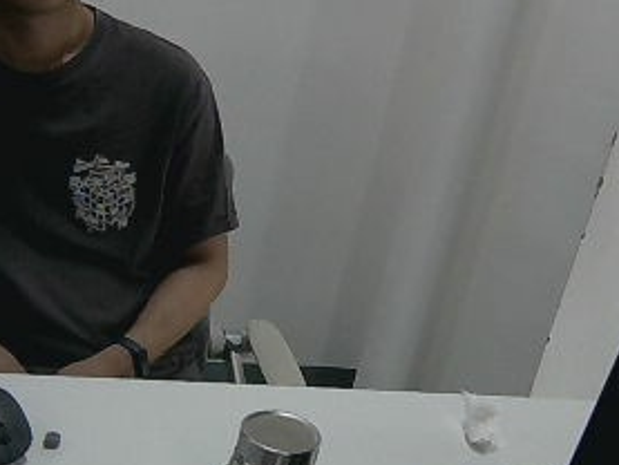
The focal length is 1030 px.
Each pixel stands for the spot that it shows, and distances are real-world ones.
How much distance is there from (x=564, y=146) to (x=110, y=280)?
96.4 centimetres

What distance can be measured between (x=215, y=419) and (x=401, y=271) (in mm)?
1206

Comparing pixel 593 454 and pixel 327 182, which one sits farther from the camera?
pixel 327 182

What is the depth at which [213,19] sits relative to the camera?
223.5 cm

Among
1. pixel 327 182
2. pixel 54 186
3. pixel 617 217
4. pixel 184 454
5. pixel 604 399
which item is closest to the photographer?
pixel 604 399

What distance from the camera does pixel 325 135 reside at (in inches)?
94.70

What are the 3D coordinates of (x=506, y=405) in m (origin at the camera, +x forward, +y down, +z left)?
(1.218, 0.206, -0.234)

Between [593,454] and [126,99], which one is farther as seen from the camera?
[126,99]

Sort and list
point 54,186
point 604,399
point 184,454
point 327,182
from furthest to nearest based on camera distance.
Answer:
point 327,182 → point 54,186 → point 184,454 → point 604,399

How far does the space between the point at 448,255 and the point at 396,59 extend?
49.4cm

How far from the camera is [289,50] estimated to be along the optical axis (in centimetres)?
230.9

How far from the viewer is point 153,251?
4.583ft

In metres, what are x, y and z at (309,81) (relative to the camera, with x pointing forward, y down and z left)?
(2.347, -0.342, -0.001)

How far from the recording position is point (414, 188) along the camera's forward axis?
217.5cm

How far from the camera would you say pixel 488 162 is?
2149 millimetres

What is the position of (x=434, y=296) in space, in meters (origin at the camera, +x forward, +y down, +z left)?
(2.244, 0.139, -0.273)

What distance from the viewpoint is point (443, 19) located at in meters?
2.22

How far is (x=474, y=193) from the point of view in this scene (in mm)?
2174

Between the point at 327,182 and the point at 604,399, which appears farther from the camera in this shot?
the point at 327,182

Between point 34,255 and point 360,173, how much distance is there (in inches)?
49.15

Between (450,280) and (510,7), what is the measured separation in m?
0.59

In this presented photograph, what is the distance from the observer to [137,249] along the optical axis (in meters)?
1.37

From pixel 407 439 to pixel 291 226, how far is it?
1.40 m
